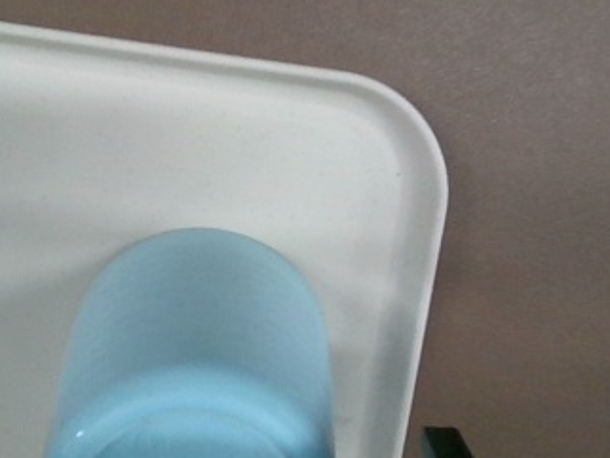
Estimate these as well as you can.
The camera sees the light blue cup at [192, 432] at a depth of 13.1 cm.
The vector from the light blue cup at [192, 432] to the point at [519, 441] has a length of 14.2 cm.
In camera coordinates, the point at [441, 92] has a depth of 21.4 cm.
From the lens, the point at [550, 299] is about 23.2 cm away.
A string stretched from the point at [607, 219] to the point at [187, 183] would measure 12.7 cm.
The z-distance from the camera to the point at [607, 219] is 22.9 cm.
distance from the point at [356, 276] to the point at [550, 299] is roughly 6.1 cm
